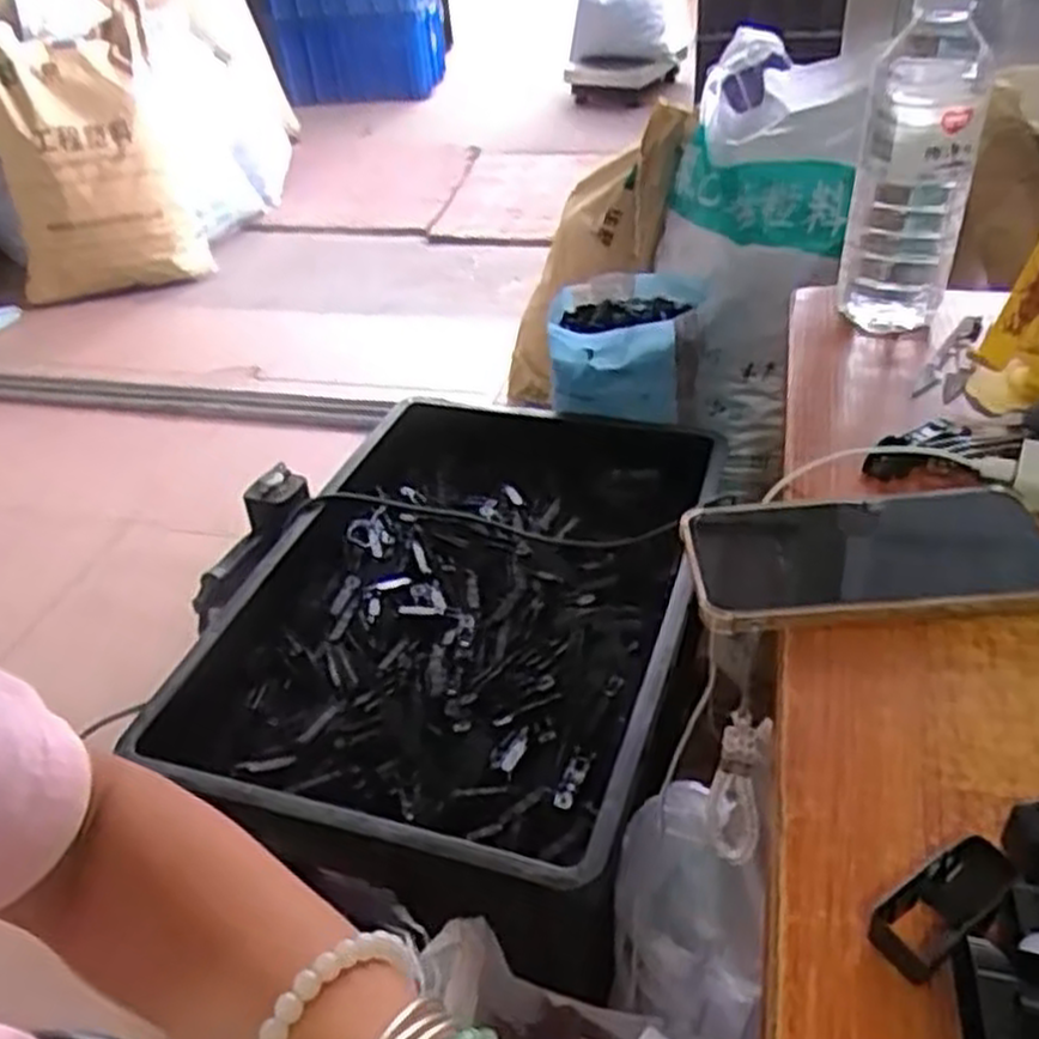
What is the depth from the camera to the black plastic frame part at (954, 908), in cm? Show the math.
Edges: (886, 959), (999, 849)
Physical size across the line of sight ≈ 5.2 cm
Apparent size = √((999 - 886)² + (959 - 849)²) = 158 px
Focal length ≈ 940 px
Depth = focal length · physical size / apparent size = 940 · 5.2 / 158 = 30.9 cm
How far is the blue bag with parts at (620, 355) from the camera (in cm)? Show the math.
Edges: (548, 349), (699, 349)
Physical size across the line of sight ≈ 18.5 cm
Apparent size = 699 - 548 = 151 px
Depth = focal length · physical size / apparent size = 940 · 18.5 / 151 = 115.2 cm
